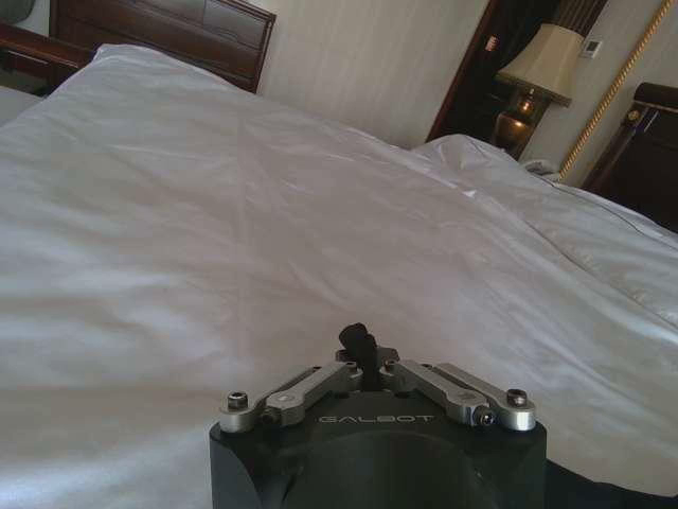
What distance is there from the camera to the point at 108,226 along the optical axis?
373mm

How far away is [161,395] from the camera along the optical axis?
246 millimetres

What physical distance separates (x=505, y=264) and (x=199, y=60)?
245.3 cm

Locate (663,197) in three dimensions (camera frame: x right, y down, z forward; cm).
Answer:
(136.7, -27.0, 175.9)

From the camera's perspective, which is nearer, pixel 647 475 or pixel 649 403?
pixel 647 475

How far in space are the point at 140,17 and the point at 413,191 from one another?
2.270 m

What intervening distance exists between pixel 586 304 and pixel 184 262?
65.0cm

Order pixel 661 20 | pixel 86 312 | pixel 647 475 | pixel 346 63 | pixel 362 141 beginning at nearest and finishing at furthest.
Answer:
pixel 86 312 < pixel 647 475 < pixel 362 141 < pixel 661 20 < pixel 346 63

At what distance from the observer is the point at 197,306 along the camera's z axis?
0.325 metres

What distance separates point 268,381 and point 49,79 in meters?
3.062

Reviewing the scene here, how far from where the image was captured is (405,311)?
46.2 cm

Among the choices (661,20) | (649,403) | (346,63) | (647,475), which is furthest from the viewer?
(346,63)

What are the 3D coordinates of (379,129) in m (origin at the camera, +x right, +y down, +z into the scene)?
(0.322, -1.099, 3.499)

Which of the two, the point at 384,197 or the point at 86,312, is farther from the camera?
the point at 384,197

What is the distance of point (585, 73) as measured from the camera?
2267mm

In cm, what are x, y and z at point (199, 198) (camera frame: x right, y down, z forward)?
(-16.8, -7.4, 49.5)

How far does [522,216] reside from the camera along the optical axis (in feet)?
3.621

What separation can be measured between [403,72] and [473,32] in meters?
0.636

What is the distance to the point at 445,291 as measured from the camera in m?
0.540

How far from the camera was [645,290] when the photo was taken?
0.804m

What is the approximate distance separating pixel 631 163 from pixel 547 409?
195.9 centimetres

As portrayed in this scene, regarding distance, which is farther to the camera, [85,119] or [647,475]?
[85,119]

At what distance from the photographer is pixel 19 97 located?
107.1 cm
